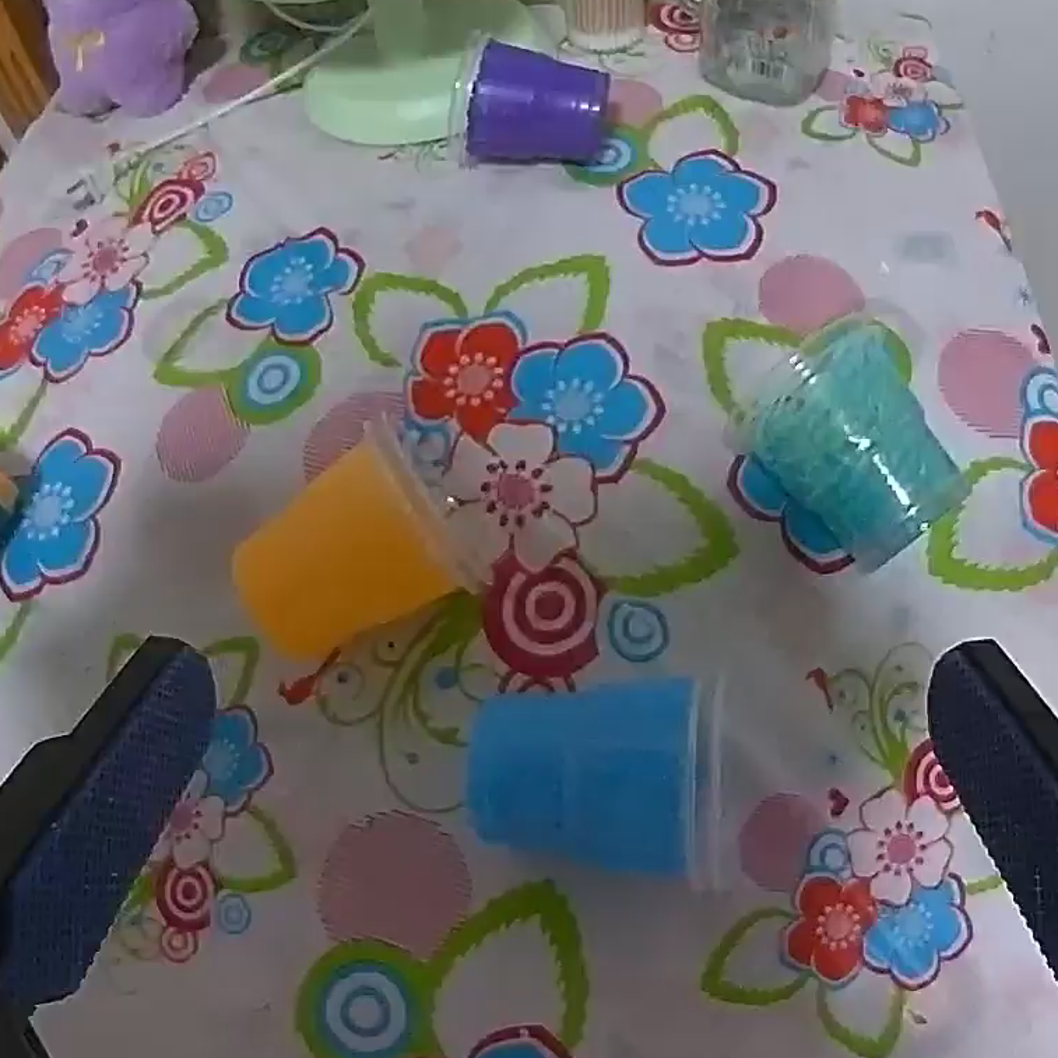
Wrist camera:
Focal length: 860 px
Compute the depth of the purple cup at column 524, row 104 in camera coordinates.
Roughly 45.0 centimetres from the viewpoint.
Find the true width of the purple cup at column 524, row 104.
8.3 centimetres
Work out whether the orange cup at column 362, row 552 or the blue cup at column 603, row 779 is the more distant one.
The orange cup lies farther out.
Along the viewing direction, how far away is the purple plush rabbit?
It's about 52.3 centimetres away.
